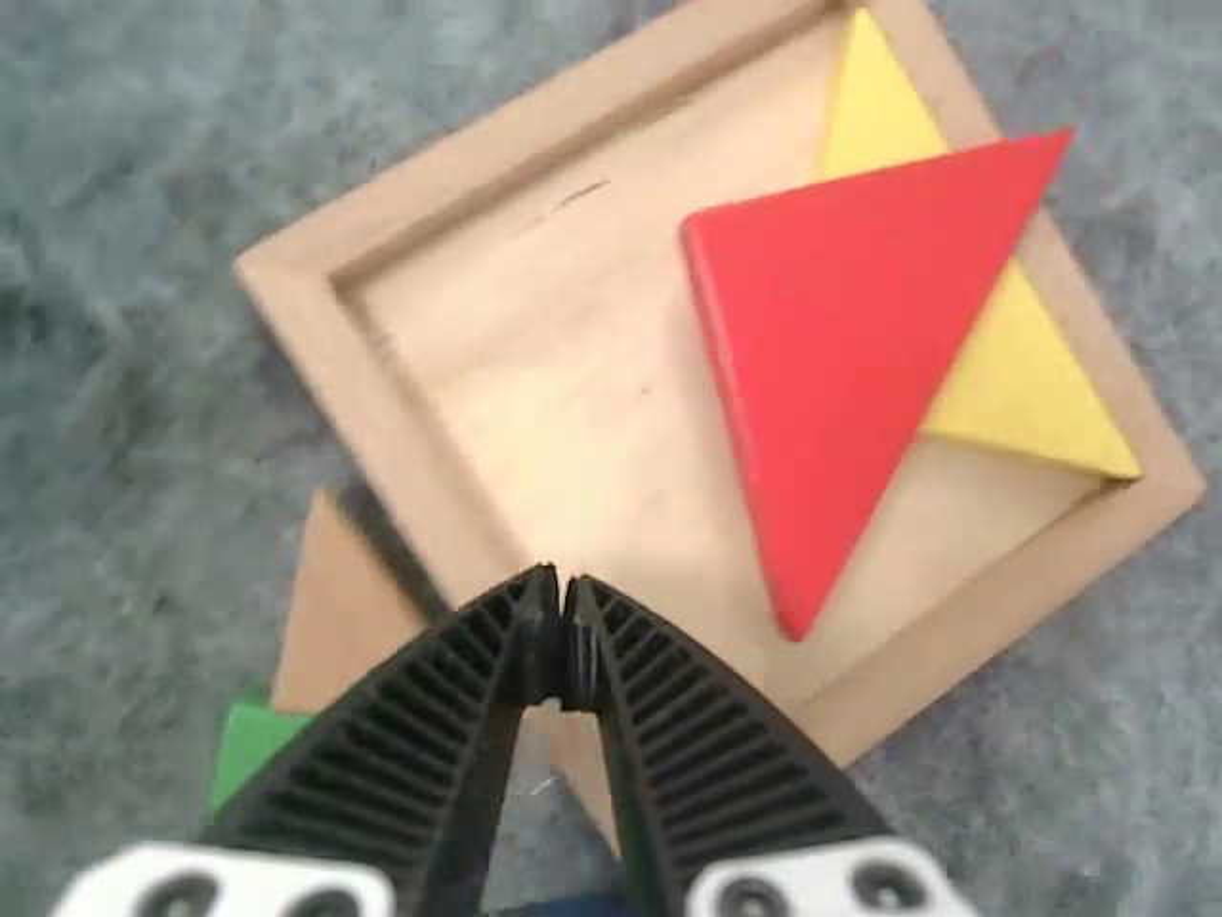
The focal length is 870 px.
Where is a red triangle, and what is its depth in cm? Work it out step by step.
Pixel: (842, 291)
Endpoints: (686, 253), (938, 389)
Span in pixels = sqrt((938 - 686)^2 + (389 - 253)^2) = 286 px
Physical span ≈ 4.9 cm
Depth = focal length * physical span / span in pixels = 870 * 4.9 / 286 = 14.9 cm
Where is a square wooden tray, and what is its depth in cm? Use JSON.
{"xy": [485, 319], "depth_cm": 15.3}
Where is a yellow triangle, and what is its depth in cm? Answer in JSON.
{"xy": [1016, 392], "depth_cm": 16.0}
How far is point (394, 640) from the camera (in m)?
0.143
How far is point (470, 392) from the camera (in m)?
0.152
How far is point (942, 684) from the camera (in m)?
0.157
